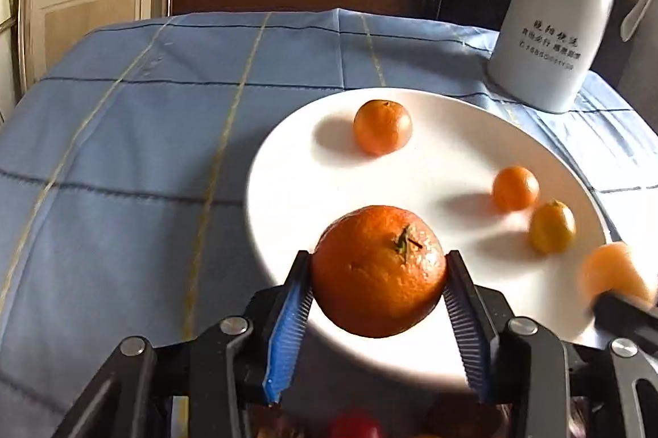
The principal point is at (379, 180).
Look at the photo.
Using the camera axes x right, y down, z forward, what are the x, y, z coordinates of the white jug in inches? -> (8.7, -7.6, 14.1)
